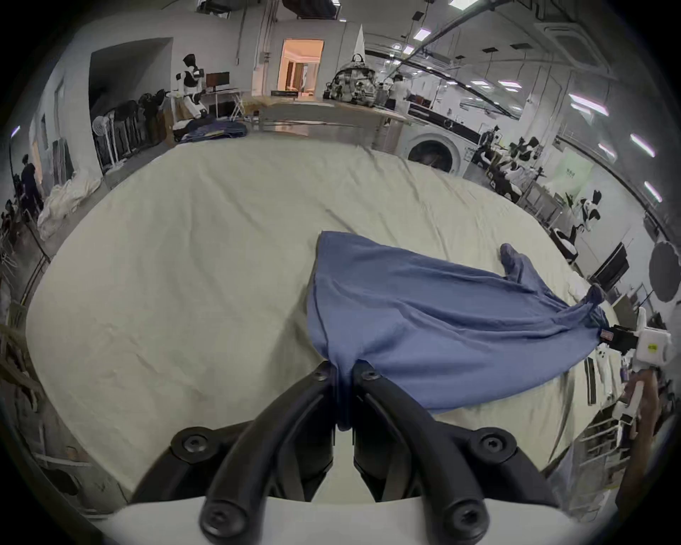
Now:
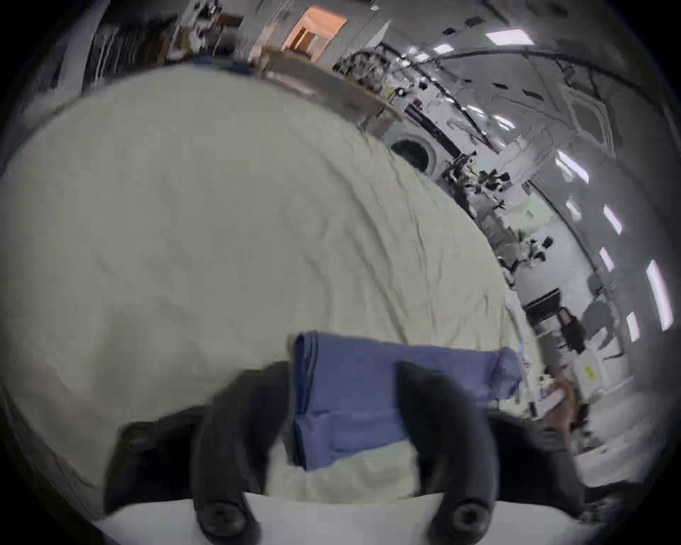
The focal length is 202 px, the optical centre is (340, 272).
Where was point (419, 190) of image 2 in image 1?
[443, 194]
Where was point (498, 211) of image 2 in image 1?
[540, 180]
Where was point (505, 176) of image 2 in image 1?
[534, 140]
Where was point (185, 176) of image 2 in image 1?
[194, 268]
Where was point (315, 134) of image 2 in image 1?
[315, 177]
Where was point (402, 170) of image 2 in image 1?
[421, 178]
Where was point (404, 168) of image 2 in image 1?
[422, 174]
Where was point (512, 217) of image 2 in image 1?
[555, 182]
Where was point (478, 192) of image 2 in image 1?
[514, 167]
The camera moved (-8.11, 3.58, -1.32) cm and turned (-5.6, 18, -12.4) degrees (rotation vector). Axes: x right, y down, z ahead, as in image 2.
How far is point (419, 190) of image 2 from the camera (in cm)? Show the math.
Match in image 1: (443, 194)
Lens distortion: too large to triangulate
Estimated depth ~ 67.0 cm
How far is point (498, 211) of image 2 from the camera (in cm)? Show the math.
Match in image 1: (540, 180)
Lens distortion: too large to triangulate
Estimated depth ~ 431.4 cm
